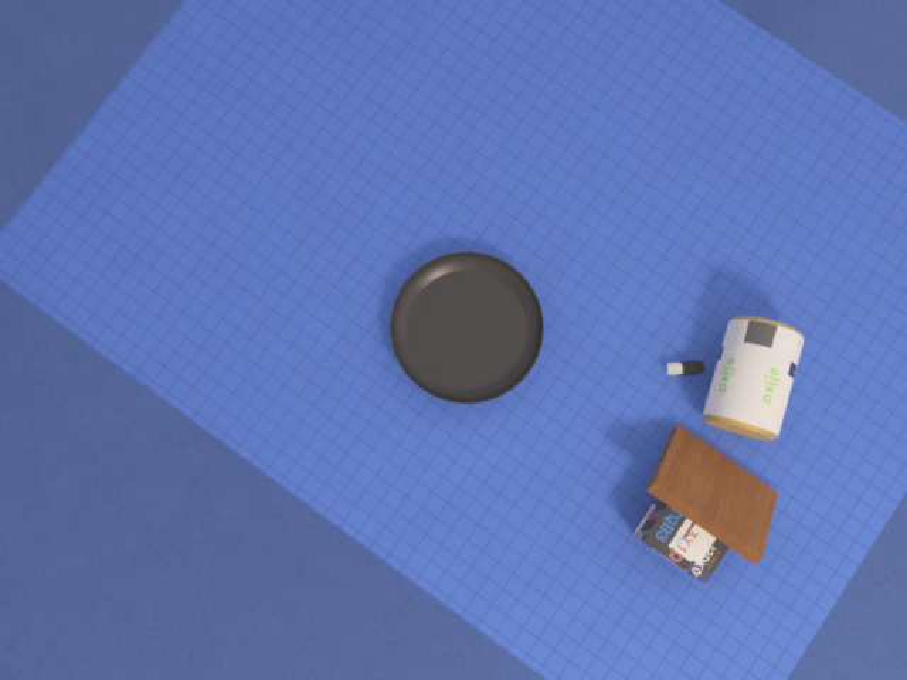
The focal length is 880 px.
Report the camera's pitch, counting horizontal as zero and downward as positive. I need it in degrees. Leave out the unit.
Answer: 83
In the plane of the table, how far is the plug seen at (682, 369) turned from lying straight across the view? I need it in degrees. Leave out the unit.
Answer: 3
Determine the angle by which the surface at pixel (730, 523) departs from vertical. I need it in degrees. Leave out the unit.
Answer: 48
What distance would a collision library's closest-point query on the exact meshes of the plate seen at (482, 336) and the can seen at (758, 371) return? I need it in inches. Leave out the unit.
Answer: 6.9
